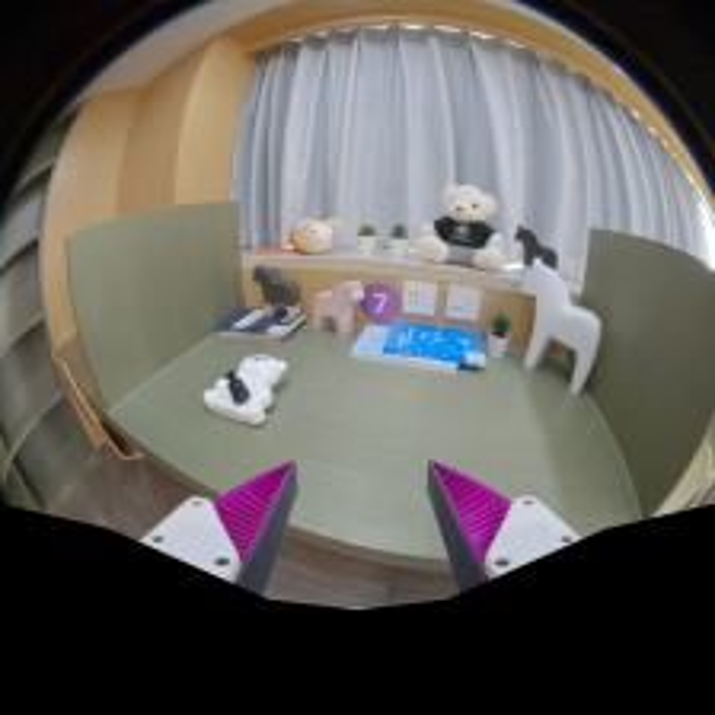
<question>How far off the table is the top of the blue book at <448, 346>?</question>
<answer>Its top is 30 millimetres up.</answer>
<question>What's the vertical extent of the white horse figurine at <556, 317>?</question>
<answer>Its top is 227 millimetres up.</answer>
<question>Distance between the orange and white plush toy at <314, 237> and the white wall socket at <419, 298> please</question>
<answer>That's roughly 360 millimetres.</answer>
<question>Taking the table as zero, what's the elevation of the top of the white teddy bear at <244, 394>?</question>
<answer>Its top is 79 millimetres up.</answer>
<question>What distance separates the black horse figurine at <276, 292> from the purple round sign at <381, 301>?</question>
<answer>Around 297 millimetres, point to point.</answer>
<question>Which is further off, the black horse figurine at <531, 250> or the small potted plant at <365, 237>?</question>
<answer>the small potted plant</answer>
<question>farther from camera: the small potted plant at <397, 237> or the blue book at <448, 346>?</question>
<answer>The small potted plant is deeper.</answer>
